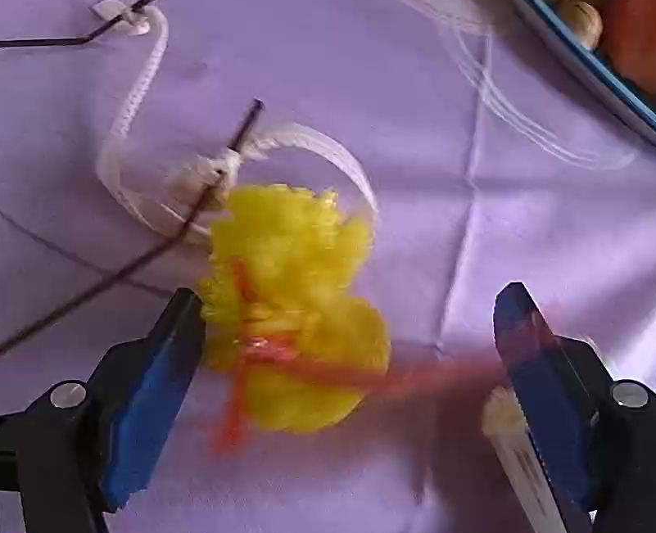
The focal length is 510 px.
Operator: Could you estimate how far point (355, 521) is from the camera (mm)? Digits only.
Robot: 115
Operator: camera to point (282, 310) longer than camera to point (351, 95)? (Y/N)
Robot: N
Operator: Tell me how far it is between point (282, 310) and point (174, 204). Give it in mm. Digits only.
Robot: 55
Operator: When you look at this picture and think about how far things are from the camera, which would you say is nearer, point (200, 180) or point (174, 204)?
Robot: point (200, 180)
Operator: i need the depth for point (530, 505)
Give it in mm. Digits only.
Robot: 117
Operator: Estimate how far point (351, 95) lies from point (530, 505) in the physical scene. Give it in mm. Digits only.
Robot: 152
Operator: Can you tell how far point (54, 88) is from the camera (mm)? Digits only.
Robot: 136
